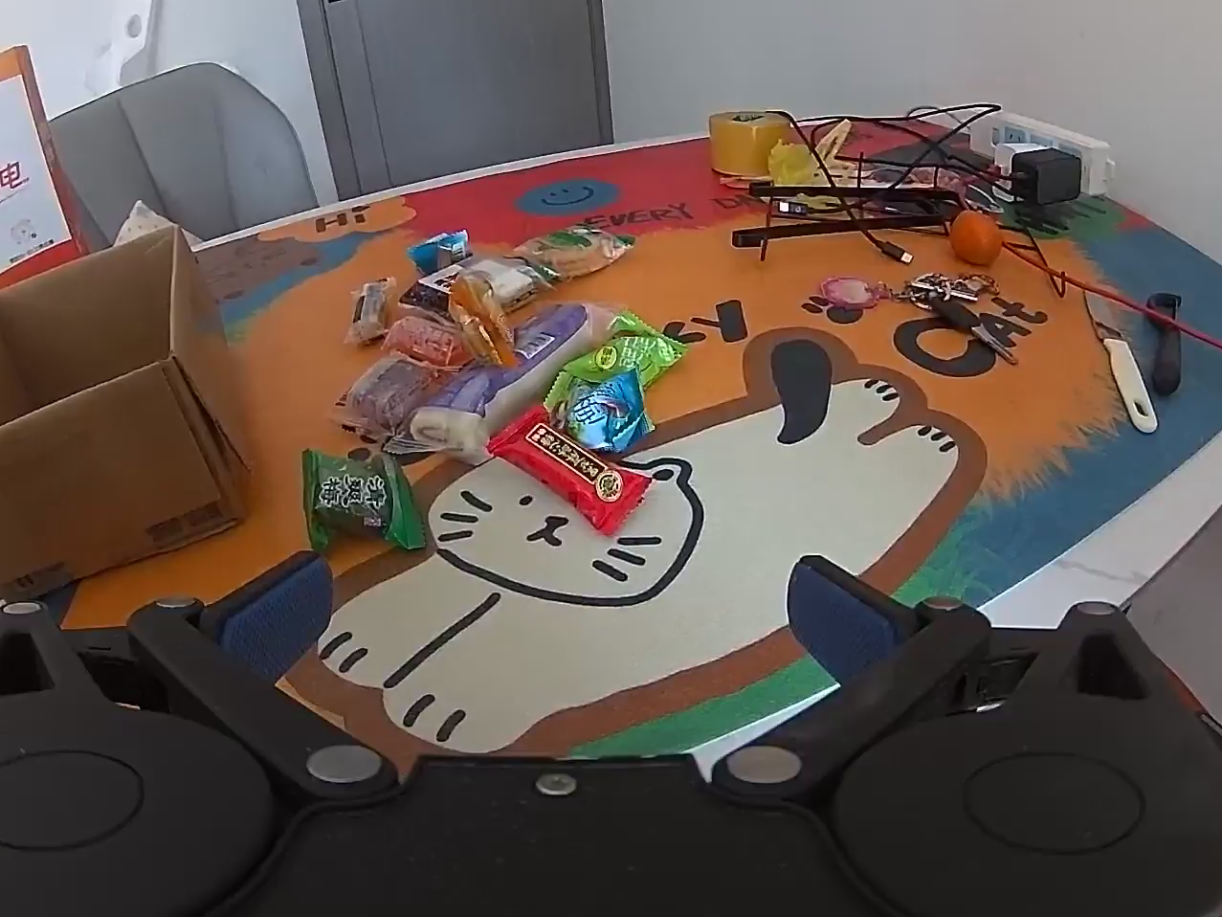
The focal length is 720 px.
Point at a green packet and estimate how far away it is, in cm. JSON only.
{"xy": [360, 498], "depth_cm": 29.6}
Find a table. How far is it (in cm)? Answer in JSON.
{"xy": [1111, 522], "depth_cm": 26.0}
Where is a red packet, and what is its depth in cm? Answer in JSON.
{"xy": [570, 479], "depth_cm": 30.8}
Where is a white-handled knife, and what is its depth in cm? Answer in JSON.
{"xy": [1125, 369], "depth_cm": 34.1}
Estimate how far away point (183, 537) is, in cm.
30.9
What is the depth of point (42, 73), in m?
1.515
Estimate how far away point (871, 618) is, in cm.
9.7
